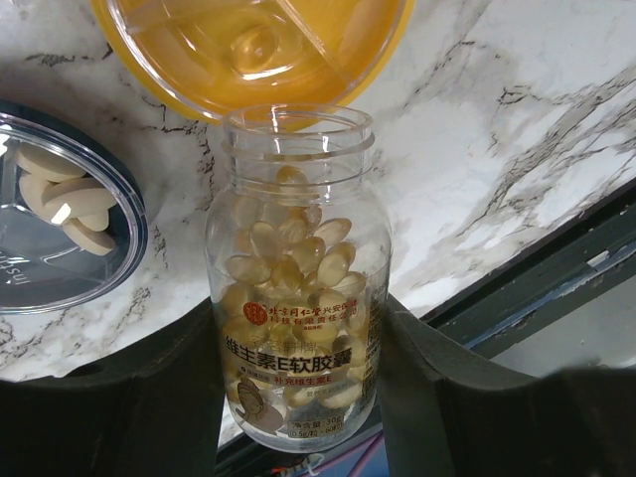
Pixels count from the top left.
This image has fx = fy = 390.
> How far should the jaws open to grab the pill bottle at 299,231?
I'd put it at 4.8 cm.
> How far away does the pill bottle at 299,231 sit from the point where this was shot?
About 8.8 cm.
